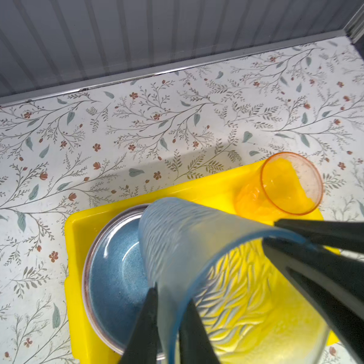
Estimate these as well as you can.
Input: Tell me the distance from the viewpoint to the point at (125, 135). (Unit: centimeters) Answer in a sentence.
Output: It's about 43.9 centimeters away.
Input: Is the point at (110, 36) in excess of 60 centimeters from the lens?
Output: No.
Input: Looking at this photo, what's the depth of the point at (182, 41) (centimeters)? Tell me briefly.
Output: Close to 49.7 centimeters.
